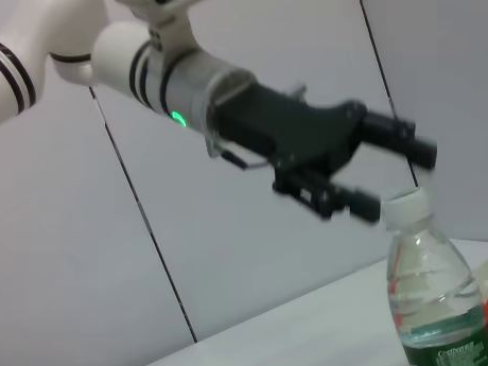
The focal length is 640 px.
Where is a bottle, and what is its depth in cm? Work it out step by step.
Pixel: (434, 294)
Edge pixels: (400, 336), (484, 309)
Span in pixels = sqrt((484 - 400)^2 + (336 - 309)^2) = 88 px
Actual span: about 5.7 cm
Distance from the camera = focal length * actual span / span in pixels = 640 * 5.7 / 88 = 41.5 cm
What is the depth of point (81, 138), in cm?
84.0
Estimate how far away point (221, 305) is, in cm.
92.9
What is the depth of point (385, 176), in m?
0.987
